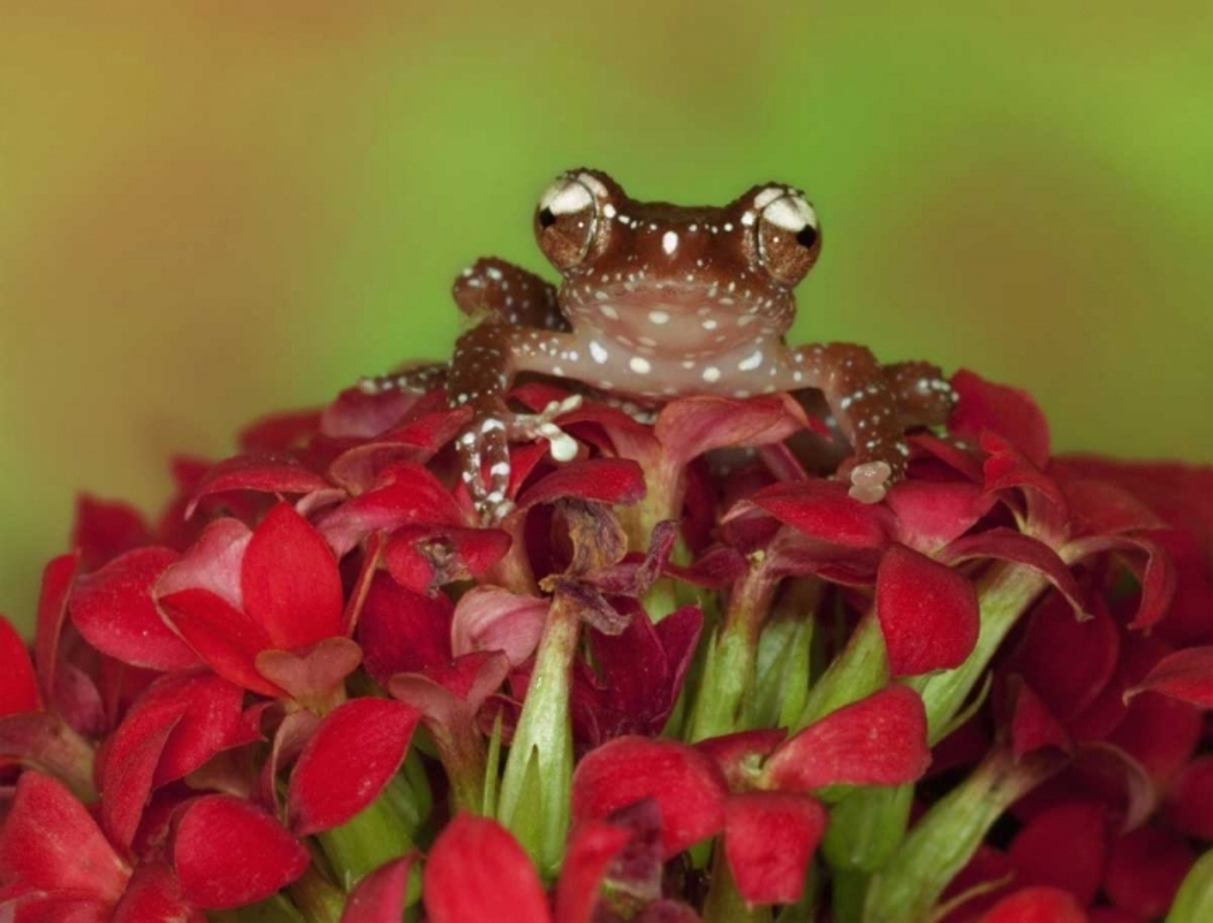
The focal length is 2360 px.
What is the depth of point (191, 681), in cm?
8.0
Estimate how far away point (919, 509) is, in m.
0.082
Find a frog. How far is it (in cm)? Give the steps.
Location: (662, 328)
Edge pixels: (366, 382), (948, 382)
Span in the image = 948 − 366 = 582 px
Actual span ≈ 2.4 cm
Depth = focal length × actual span ÷ span in the image = 2360 × 2.4 ÷ 582 = 9.7 cm
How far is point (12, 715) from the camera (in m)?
0.086
